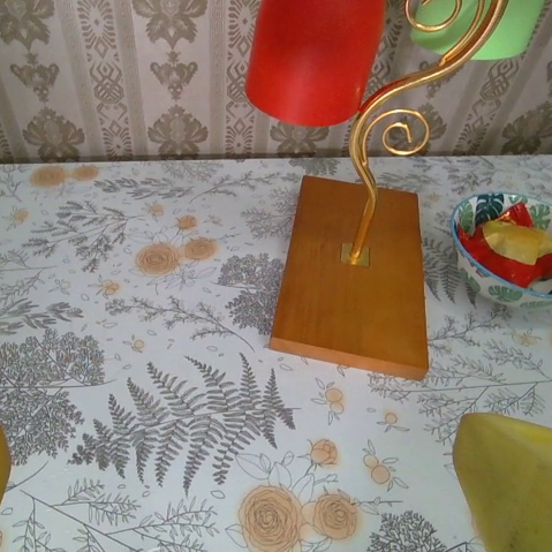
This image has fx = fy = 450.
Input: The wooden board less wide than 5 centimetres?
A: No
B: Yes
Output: A: No
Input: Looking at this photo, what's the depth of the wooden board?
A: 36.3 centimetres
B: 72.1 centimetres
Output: A: 36.3 centimetres
